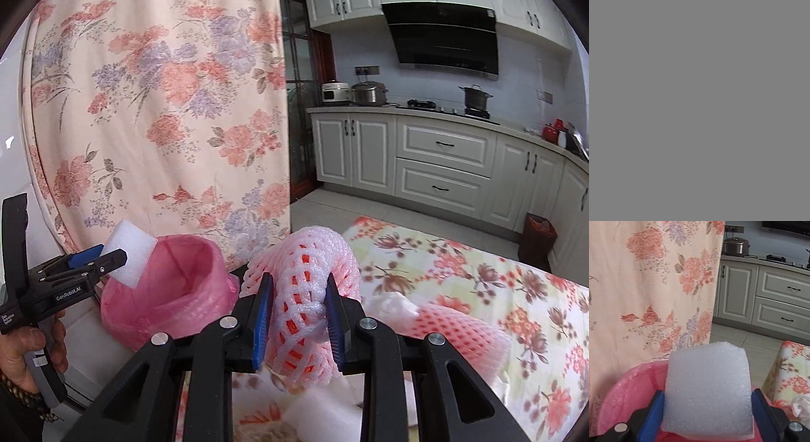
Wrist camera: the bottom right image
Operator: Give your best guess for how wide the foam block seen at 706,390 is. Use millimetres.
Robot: 56
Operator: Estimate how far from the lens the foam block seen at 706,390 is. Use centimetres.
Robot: 10.8
